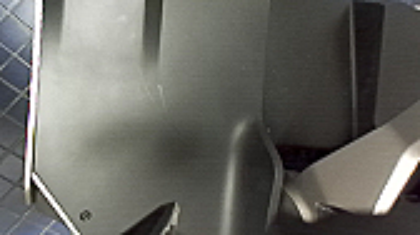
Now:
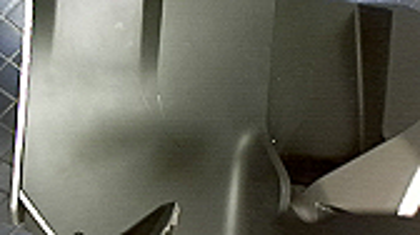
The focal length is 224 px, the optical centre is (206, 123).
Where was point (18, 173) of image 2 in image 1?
[31, 156]
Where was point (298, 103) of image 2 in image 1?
[293, 95]
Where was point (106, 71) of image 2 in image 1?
[110, 61]
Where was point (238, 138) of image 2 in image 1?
[235, 126]
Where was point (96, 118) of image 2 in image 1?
[101, 106]
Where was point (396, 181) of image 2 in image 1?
[378, 161]
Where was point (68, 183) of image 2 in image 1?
[76, 166]
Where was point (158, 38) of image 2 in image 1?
[159, 31]
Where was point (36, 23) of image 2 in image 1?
[46, 16]
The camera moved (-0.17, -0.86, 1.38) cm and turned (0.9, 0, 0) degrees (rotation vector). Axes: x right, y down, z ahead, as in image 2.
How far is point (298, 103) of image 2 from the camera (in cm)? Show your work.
Same point in image 1: (293, 95)
Lens distortion: small
Without the rotation = (293, 95) rotated by (-0.9, 0, 0) degrees = (293, 99)
Disparity in x = 293 - 298 = -5 px, too small to triangulate
Depth ~ 29.7 cm
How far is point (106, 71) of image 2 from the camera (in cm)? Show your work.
Same point in image 1: (110, 61)
Lens distortion: small
Without the rotation = (110, 61) rotated by (-0.9, 0, 0) degrees = (110, 65)
Disparity in y = 65 - 71 = -6 px, too small to triangulate
Depth ~ 19.2 cm
